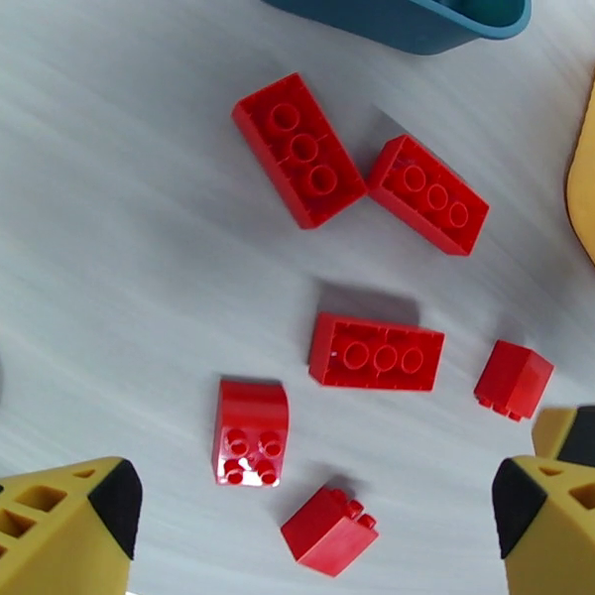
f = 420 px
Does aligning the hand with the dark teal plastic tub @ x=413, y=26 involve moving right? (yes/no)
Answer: Yes.
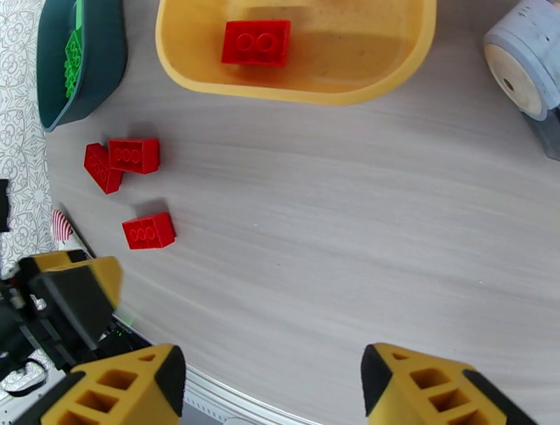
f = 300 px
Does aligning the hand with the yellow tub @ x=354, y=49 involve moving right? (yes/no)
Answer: Yes.
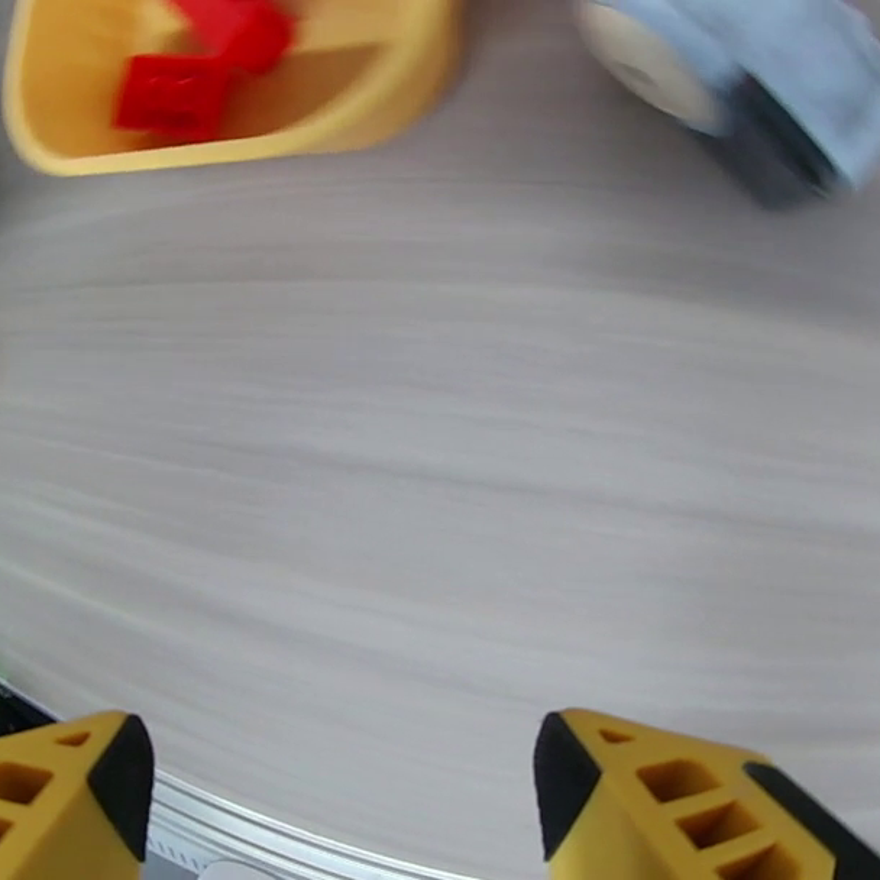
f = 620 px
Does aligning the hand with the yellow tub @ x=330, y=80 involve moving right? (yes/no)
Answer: No.
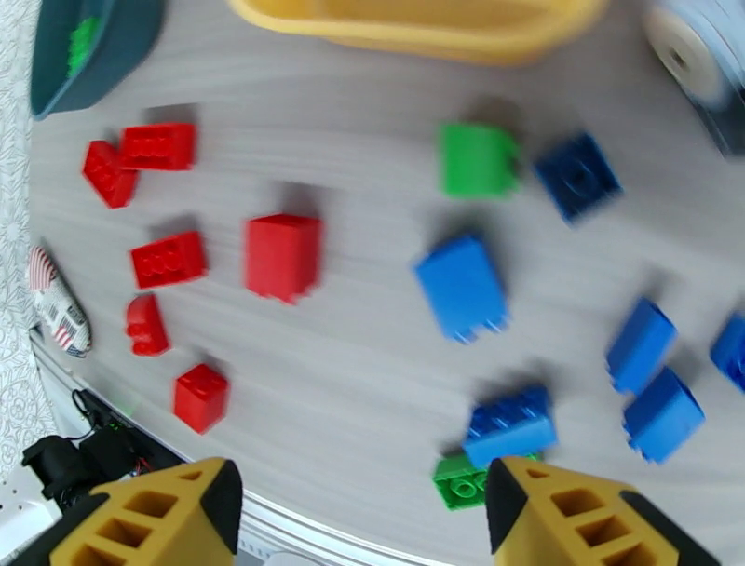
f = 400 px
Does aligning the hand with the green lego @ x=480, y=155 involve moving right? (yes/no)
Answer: Yes.
